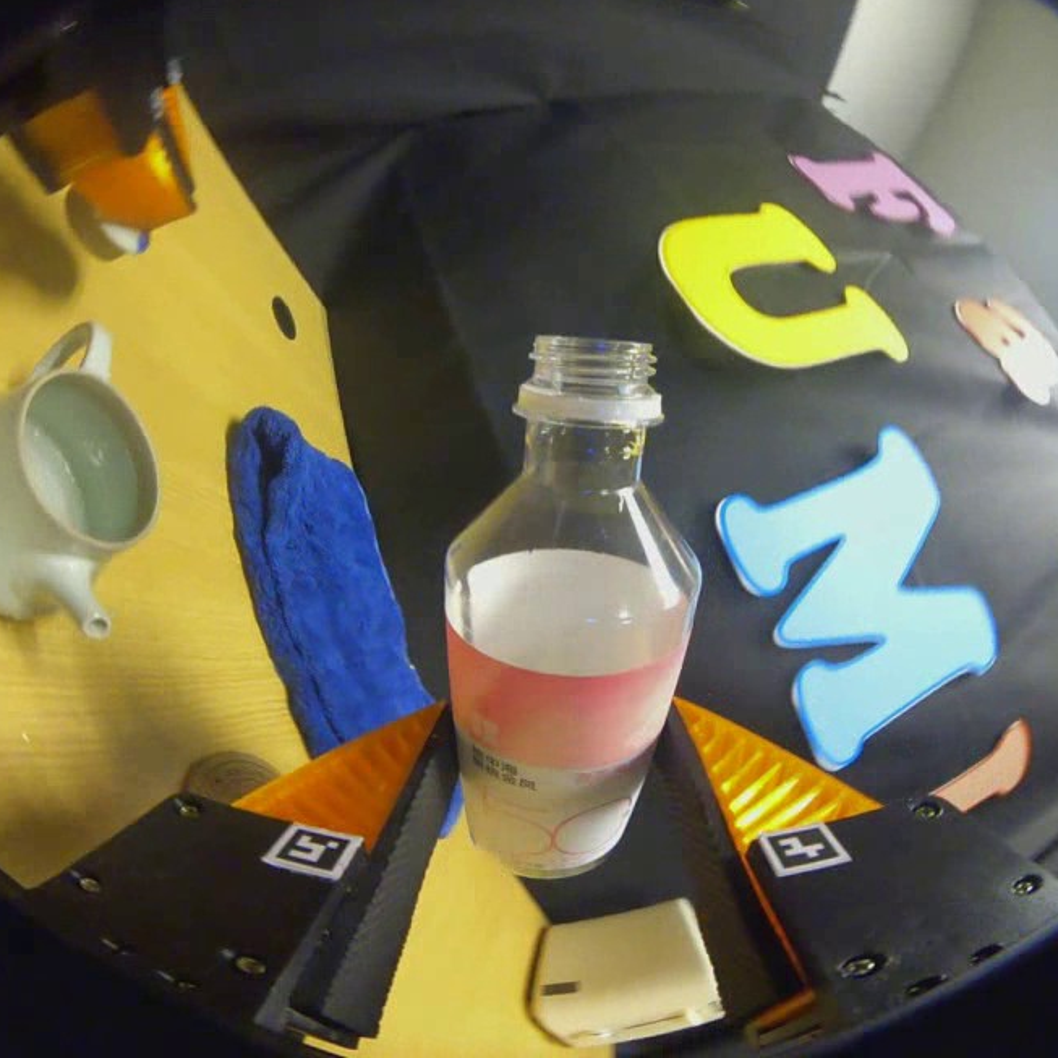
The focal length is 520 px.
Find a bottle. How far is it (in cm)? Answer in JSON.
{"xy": [571, 566], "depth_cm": 9.9}
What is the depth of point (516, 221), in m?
0.69
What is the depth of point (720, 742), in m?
0.11
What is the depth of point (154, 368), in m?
0.25
